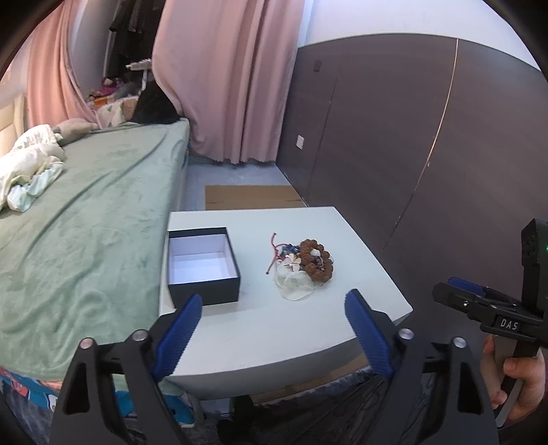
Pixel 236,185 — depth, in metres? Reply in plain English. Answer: The estimated depth of pixel 236,185 from the camera is 1.564 m.
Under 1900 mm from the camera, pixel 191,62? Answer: Yes
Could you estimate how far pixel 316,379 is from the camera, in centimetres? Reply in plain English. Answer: From the viewpoint of this photo, pixel 316,379 is 58.7 cm away.
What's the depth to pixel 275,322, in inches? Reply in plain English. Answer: The z-distance from the camera to pixel 275,322 is 11.7 in.
